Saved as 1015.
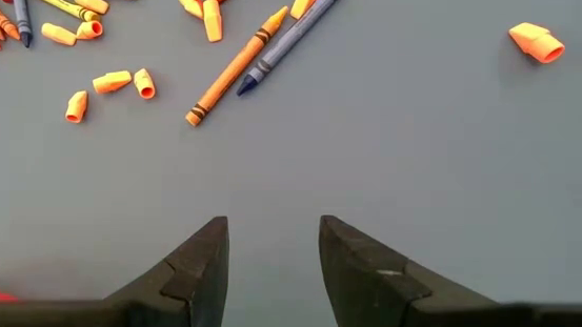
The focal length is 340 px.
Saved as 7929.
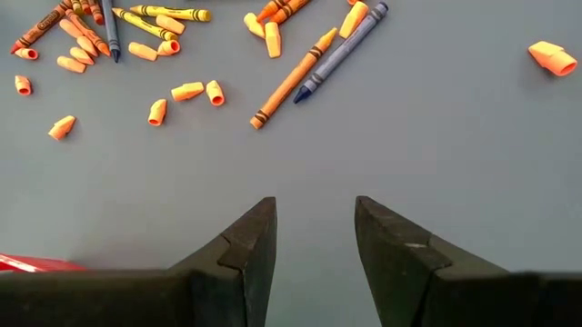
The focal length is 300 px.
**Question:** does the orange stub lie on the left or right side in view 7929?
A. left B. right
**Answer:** B

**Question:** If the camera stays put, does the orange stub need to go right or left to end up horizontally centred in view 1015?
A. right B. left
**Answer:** B

